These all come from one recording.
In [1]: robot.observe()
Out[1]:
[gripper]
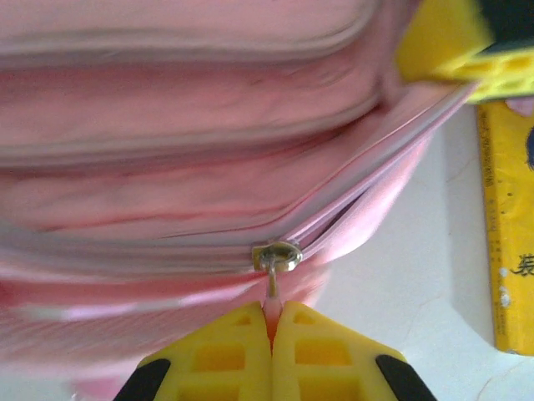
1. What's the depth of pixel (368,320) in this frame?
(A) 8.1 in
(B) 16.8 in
(A)
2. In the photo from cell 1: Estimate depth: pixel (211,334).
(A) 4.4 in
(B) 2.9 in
(B)
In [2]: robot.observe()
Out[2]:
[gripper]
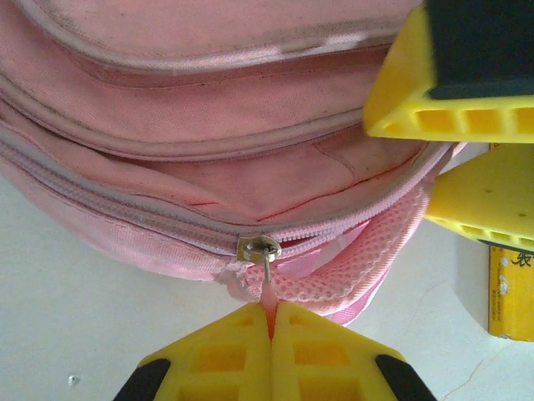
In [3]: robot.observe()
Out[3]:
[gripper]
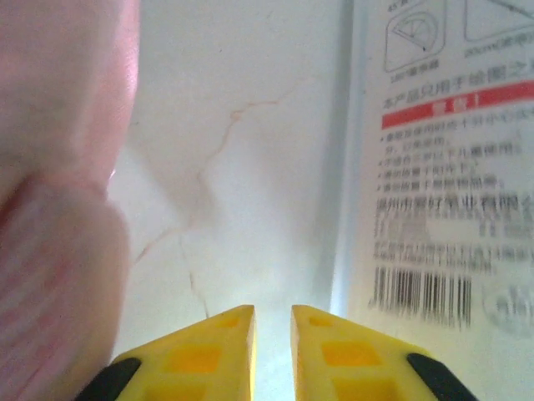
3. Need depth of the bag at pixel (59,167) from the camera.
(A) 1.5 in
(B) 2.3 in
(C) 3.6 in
(C)
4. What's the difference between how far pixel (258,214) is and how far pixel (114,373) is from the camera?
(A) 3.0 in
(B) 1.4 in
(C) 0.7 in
(A)
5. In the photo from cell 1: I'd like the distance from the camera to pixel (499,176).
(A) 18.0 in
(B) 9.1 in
(B)
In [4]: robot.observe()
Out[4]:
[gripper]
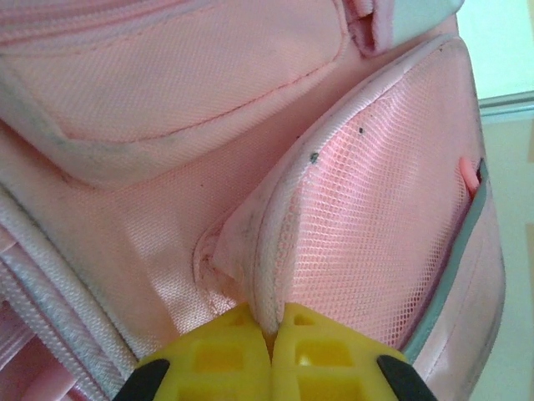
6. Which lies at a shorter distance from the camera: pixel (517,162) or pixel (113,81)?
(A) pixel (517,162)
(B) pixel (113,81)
(B)
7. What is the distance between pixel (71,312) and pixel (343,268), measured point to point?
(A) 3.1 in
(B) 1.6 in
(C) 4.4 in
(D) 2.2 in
(A)
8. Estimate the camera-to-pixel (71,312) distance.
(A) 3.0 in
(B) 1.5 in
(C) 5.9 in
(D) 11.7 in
(A)
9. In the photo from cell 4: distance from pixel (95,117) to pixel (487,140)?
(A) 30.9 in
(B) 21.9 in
(A)
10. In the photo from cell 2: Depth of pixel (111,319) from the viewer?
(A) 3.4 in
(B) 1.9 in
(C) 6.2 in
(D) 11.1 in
(C)
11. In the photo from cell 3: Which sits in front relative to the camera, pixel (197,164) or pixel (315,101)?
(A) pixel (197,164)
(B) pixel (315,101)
(A)
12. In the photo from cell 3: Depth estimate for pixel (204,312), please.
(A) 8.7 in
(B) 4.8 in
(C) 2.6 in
(B)
